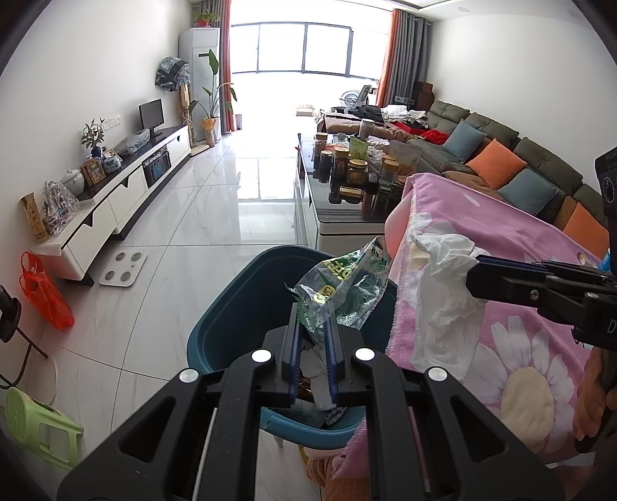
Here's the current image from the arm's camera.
- Tell me the distance from the viewpoint to the point at 162,240. I need it in m. Digits only.
= 1.27
- whats closer to the camera the point at 179,221 or the point at 190,140
= point at 179,221
- Need the closer of the point at 210,112 and the point at 151,81 to the camera.
= point at 151,81
